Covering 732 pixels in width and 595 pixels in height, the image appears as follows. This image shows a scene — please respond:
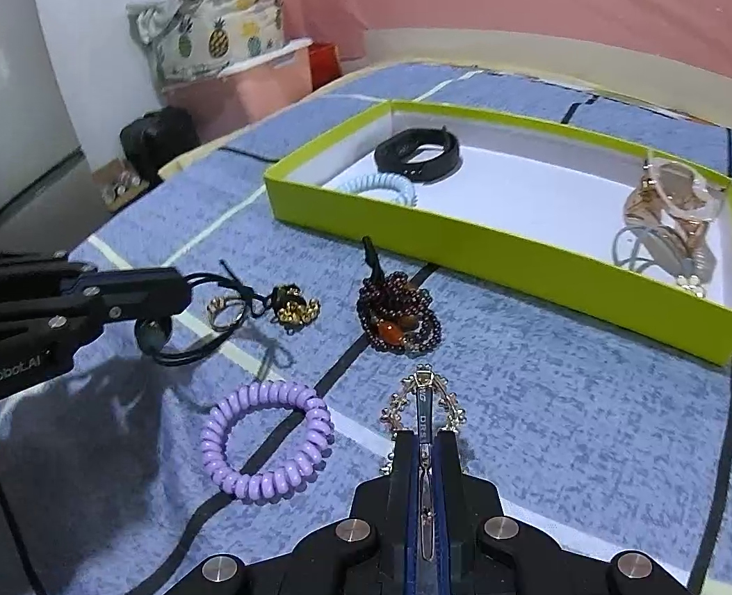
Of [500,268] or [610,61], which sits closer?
[500,268]

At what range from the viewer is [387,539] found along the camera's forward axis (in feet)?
0.243

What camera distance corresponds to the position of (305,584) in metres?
0.059

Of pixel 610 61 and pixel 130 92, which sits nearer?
pixel 610 61

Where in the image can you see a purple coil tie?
(267, 438)

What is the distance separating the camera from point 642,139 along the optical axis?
30.7 cm

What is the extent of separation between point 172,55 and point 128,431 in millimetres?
1504

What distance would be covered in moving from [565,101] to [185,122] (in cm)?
140.2

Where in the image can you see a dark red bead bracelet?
(400,315)

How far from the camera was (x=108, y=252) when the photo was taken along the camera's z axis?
296 millimetres

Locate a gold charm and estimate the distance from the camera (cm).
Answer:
[295,301], 20.0 cm

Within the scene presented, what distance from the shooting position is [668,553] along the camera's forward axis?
97 mm

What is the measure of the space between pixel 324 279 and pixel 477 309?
81mm

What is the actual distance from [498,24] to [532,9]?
143mm

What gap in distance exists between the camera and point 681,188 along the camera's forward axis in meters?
0.198

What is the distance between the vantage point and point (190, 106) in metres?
1.396

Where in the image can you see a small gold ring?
(222,312)

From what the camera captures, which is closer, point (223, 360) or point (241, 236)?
point (223, 360)

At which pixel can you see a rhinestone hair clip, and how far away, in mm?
(424, 403), 130 mm

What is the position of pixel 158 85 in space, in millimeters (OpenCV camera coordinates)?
(-860, -867, 1441)

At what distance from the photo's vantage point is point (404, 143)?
308 millimetres

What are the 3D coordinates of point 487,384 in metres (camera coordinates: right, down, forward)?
(0.048, 0.034, 0.162)
